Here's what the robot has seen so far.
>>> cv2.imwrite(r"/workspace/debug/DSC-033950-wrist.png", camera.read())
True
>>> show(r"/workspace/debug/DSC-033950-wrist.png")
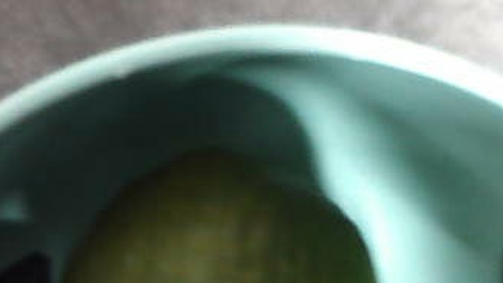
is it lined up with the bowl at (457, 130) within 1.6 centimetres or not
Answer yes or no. No
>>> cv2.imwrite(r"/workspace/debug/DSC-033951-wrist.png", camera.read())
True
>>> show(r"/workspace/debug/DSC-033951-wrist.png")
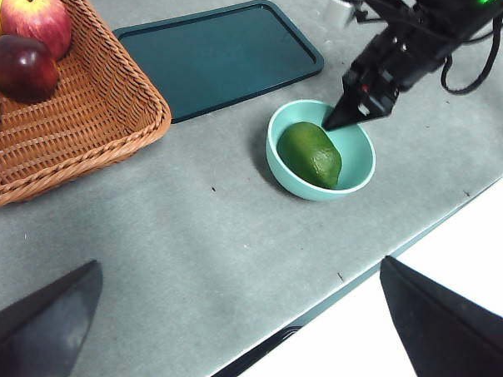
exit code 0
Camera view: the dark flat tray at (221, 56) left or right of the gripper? Left
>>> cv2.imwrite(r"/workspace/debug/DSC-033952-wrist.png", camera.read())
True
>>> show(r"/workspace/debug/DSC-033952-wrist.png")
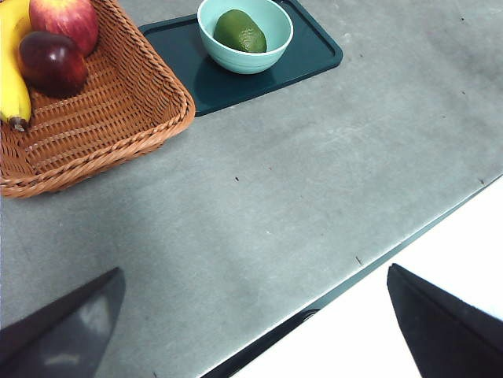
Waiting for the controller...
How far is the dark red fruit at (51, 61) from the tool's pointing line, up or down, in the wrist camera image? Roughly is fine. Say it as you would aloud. Six centimetres up
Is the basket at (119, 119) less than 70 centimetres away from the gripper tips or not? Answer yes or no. Yes
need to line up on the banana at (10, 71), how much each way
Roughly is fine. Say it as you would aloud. Twenty-five centimetres left, six centimetres up
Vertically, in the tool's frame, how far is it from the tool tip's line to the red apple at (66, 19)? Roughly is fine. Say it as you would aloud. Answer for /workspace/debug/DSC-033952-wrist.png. Eleven centimetres up
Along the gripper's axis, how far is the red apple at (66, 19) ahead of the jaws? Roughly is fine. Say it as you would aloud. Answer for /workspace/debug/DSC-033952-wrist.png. Thirty-one centimetres
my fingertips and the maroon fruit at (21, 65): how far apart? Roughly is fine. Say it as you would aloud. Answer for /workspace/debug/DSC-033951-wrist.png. Thirty-five centimetres
